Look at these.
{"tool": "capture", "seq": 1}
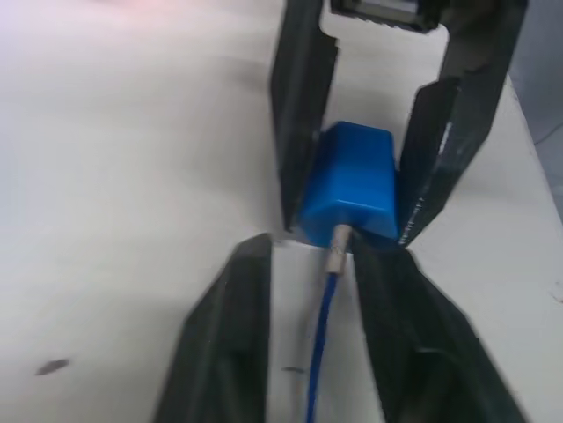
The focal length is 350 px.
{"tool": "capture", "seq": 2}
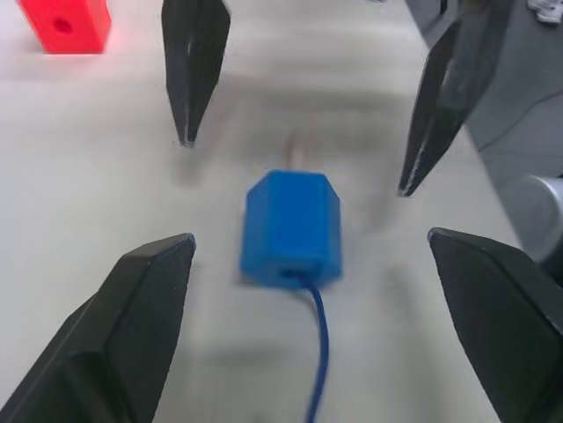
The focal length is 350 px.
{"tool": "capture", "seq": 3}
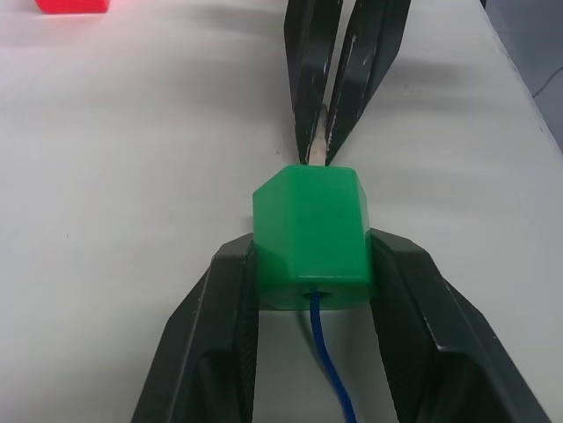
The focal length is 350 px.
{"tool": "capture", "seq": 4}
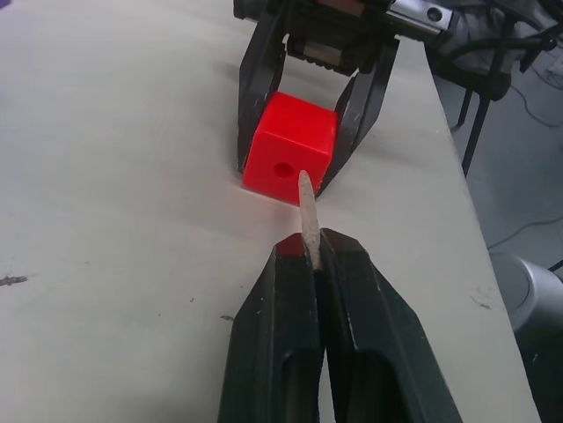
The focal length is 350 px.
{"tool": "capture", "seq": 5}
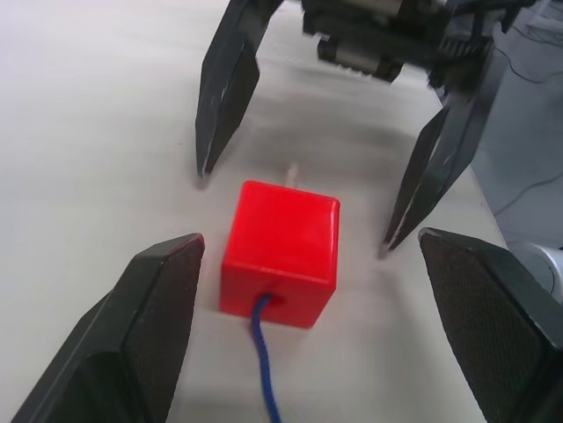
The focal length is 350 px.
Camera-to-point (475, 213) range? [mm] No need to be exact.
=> About 148 mm
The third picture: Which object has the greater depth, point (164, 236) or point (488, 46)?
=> Point (488, 46)
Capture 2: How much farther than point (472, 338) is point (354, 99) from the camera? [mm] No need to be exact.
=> About 95 mm
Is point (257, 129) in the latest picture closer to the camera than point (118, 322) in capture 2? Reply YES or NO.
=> NO
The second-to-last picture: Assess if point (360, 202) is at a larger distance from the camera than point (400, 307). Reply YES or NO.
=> YES
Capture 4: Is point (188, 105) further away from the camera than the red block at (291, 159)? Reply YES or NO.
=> YES
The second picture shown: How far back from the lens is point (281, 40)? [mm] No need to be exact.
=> About 197 mm
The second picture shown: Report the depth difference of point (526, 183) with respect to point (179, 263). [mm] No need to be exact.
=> About 208 mm
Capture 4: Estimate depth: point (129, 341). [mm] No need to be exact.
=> About 93 mm
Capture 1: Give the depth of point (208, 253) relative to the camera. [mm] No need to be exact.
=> About 107 mm
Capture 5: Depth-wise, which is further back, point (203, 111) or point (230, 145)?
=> Point (230, 145)
